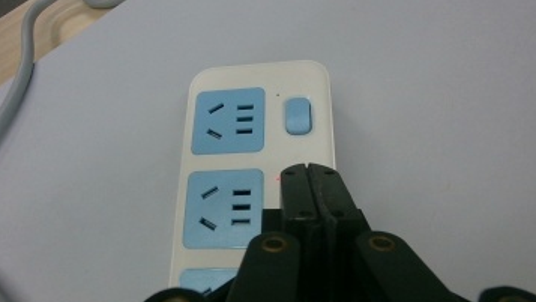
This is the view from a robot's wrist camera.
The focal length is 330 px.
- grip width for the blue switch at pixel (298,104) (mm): 11
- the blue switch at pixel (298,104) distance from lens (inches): 6
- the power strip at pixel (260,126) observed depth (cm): 15
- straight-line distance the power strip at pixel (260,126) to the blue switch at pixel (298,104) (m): 0.02
